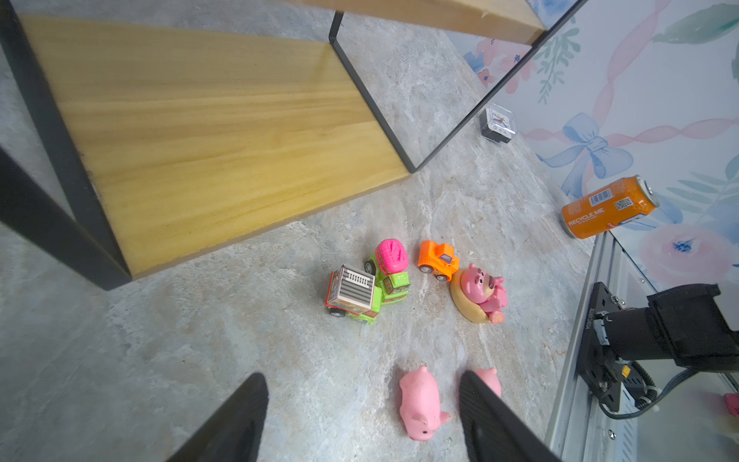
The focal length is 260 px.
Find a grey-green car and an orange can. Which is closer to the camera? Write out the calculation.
Grey-green car: pixel (351, 293), depth: about 19.0 cm
Orange can: pixel (607, 208), depth: about 42.6 cm
Depths: 19.0 < 42.6
Answer: grey-green car
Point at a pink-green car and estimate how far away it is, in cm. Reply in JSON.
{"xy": [390, 266], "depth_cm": 22.4}
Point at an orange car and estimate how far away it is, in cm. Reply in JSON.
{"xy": [438, 260], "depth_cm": 26.8}
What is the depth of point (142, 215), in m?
0.172
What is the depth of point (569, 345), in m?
0.358
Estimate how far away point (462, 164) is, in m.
0.403
